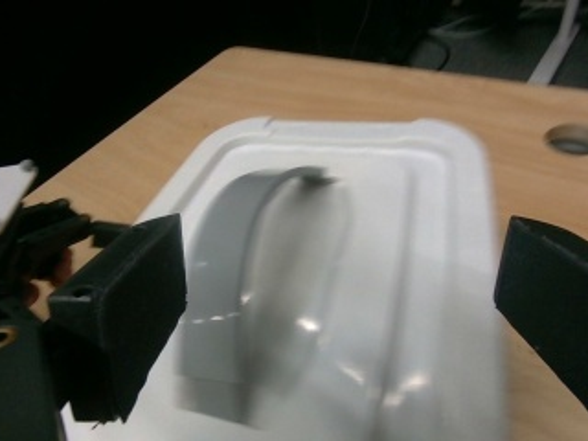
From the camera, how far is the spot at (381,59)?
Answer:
Roughly 160.0 cm from the viewpoint.
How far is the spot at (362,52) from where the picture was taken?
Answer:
155.2 cm, roughly.
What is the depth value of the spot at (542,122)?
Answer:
Estimated at 39.9 cm.
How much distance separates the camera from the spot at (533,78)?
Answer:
It's roughly 145.3 cm from the lens.
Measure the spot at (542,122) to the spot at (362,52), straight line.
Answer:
Somewhere around 128.1 cm.
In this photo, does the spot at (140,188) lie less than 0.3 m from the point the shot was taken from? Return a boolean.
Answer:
false
